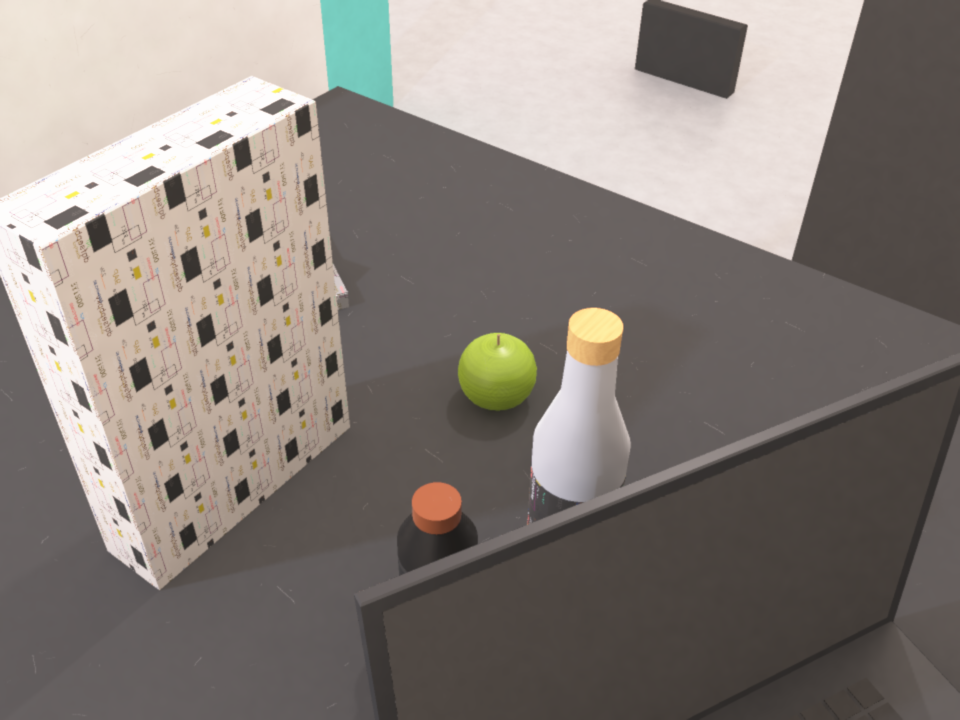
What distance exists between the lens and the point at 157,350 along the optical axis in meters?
0.58

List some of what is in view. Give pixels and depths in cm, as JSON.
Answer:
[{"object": "box", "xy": [184, 318], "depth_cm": 59.3}]

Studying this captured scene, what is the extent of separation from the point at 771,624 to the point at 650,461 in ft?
0.71

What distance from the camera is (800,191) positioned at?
283.2cm

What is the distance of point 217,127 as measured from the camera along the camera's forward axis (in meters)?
0.58

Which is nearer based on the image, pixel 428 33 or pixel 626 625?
pixel 626 625

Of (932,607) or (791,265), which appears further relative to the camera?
(791,265)

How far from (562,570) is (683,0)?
381.2 centimetres

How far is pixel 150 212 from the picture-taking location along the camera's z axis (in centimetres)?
53.7

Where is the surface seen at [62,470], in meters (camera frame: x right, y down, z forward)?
(-0.326, 0.086, 0.765)

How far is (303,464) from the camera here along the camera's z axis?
0.77 m

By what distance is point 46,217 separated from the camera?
0.51 metres

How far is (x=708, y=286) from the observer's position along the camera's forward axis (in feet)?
3.12

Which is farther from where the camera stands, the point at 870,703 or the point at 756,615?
the point at 870,703

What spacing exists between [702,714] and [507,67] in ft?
10.04

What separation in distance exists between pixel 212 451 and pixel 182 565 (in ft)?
0.30

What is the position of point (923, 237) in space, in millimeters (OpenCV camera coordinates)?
(910, -251, 2010)

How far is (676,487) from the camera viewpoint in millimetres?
467
